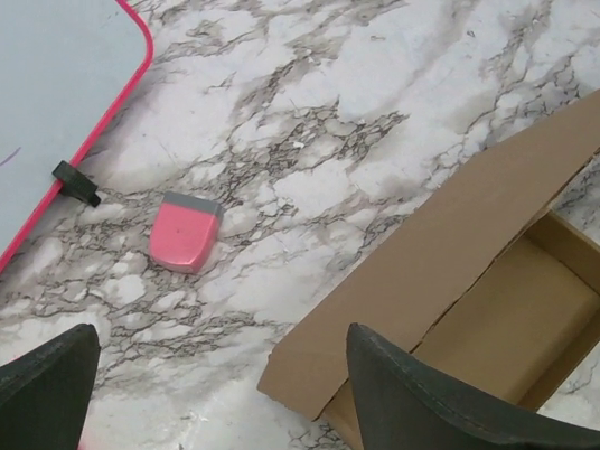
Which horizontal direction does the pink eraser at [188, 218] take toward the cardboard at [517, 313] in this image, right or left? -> right
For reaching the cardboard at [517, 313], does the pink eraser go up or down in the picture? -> down
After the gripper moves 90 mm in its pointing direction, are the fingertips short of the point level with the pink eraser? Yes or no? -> Yes.
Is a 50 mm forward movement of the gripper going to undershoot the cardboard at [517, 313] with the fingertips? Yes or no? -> Yes.
